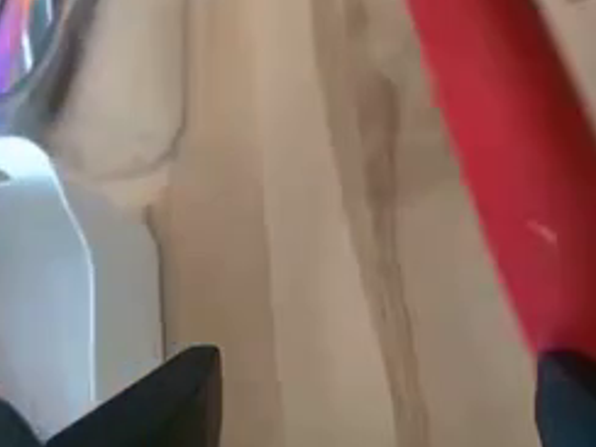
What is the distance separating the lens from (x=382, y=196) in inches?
12.48

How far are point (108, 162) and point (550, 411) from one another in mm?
296

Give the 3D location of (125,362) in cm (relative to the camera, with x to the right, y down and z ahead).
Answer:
(-6.5, 5.3, 30.0)

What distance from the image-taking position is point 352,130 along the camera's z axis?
32.8 cm

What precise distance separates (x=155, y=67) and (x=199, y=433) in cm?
30.0

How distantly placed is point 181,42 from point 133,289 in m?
0.122

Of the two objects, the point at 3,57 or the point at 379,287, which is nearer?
the point at 379,287

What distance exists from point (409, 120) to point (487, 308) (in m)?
0.082

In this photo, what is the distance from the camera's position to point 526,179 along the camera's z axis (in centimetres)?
10.5

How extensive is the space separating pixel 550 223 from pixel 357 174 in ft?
0.724

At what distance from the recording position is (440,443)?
0.287m

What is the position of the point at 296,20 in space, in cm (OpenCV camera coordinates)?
(0.0, -8.9, 34.9)

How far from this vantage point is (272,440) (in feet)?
1.016

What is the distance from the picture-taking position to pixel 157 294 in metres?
0.336

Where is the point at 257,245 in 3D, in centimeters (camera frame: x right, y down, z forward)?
(-1.7, 0.9, 33.1)

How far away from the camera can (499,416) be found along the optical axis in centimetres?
28.3

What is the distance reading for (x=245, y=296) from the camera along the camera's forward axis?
0.328 m

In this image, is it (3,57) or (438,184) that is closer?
(438,184)

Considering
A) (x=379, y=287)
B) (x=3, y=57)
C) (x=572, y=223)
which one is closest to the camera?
(x=572, y=223)

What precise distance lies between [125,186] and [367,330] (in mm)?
131

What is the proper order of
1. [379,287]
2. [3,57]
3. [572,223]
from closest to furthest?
1. [572,223]
2. [379,287]
3. [3,57]

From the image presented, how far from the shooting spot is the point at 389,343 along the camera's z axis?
0.303 m
